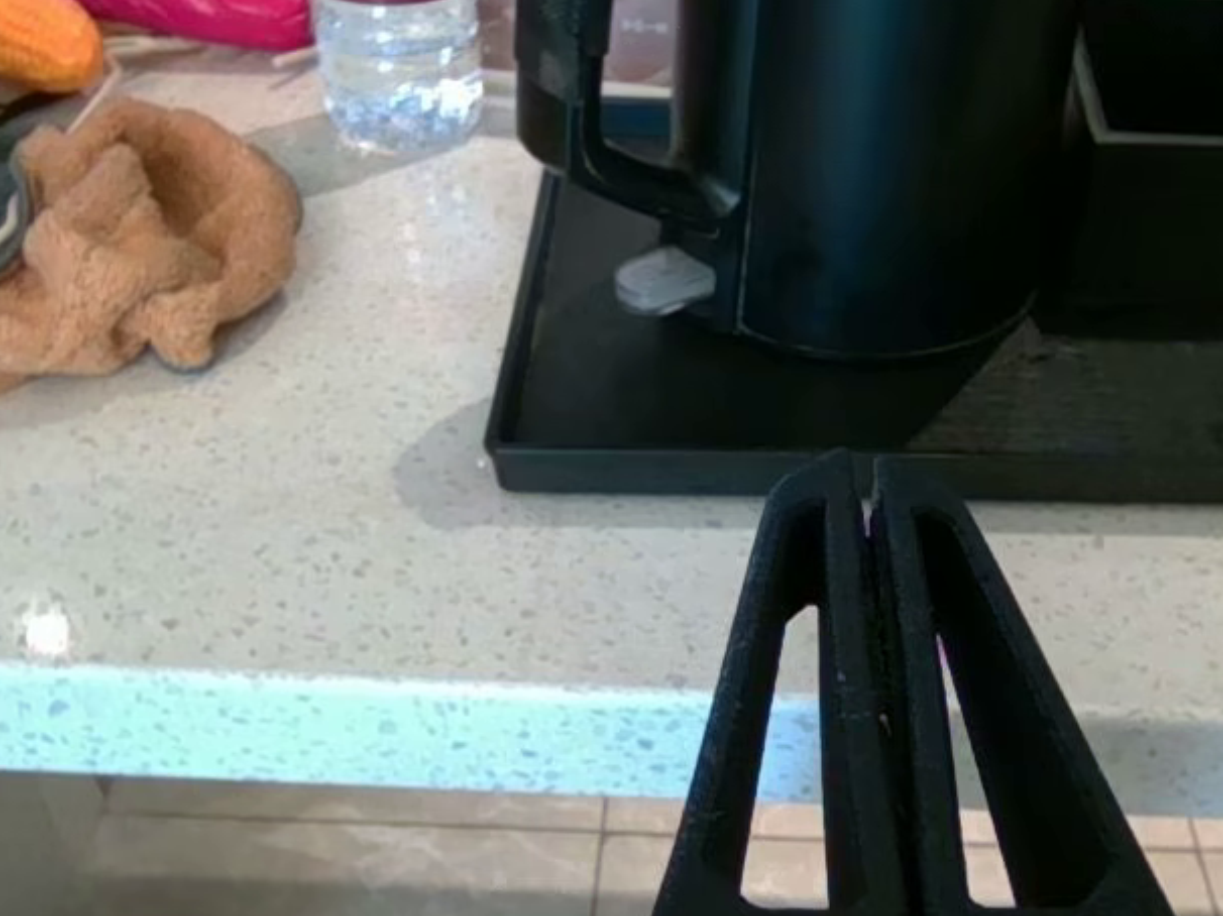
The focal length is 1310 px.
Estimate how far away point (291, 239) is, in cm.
46.5
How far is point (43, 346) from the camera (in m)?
0.40
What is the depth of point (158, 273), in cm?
42.0
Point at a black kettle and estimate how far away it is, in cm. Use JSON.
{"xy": [852, 184], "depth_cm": 40.5}
